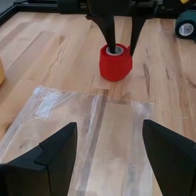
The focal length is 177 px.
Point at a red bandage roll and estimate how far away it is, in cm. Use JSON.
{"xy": [115, 63], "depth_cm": 30.9}
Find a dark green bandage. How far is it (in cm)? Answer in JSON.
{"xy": [190, 26], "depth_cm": 41.0}
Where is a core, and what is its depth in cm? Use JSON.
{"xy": [115, 50], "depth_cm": 30.9}
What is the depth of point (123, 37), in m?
0.448
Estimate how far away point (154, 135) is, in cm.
8.9
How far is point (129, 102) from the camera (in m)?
0.300
